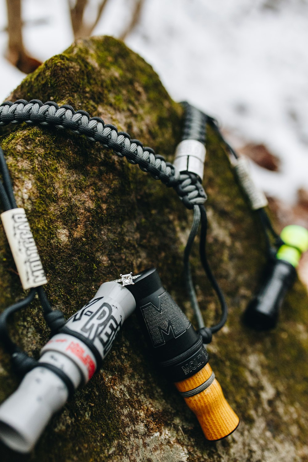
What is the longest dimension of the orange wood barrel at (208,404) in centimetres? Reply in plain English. The span of the orange wood barrel at (208,404) along its longest direction is 5.0 cm.
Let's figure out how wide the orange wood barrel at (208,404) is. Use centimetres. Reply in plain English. The orange wood barrel at (208,404) measures 2.5 cm across.
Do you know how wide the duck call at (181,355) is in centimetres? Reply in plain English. The duck call at (181,355) is approximately 3.5 cm in width.
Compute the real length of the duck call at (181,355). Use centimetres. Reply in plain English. Taking its longest dimension, the duck call at (181,355) measures about 13.1 cm.
